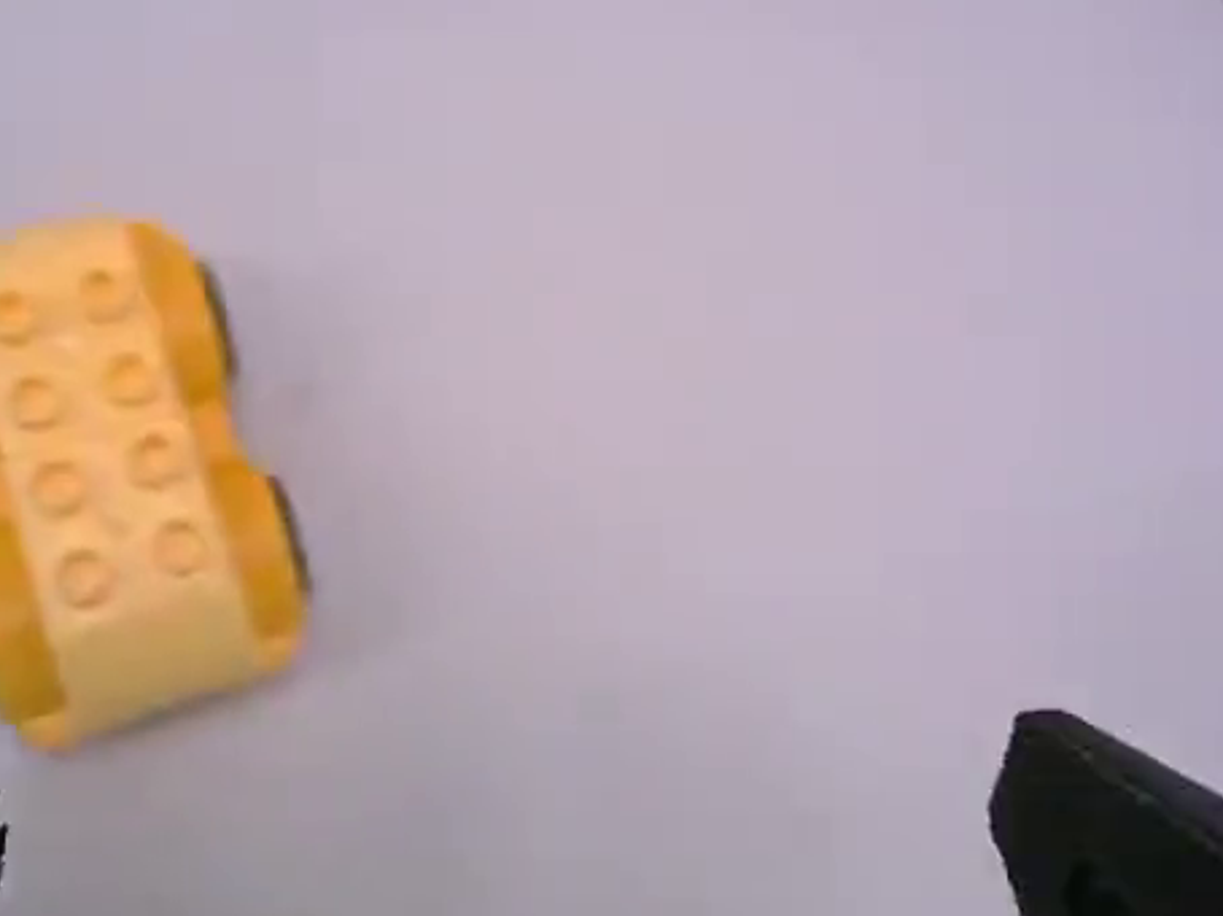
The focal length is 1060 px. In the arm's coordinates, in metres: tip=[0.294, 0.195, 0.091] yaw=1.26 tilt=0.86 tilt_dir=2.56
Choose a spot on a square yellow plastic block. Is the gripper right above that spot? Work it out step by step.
Square yellow plastic block: pixel (127, 580)
Spot straight below the gripper: (310, 793)
Offset right in the picture ≈ -0.038 m
Offset up in the picture ≈ 0.033 m
Picture right, in the arm's axes = (cos(yaw), sin(yaw)) = (cos(1.26), sin(1.26)) = (0.306, 0.952)
Picture up, in the arm's axes = (-sin(yaw), cos(yaw)) = (-0.952, 0.306)
Move = offset right × picture right + offset up × picture up = -0.038 × (0.306, 0.952) + 0.033 × (-0.952, 0.306) = (-0.043, -0.026) m
New position = tip + move = (0.294, 0.195) + (-0.043, -0.026) = (0.251, 0.169) m
Length of the move = √((-0.043)² + (-0.026)²) = 0.050 m
Lined up (within 0.02 m)? 0.050 ≥ 0.02, so no
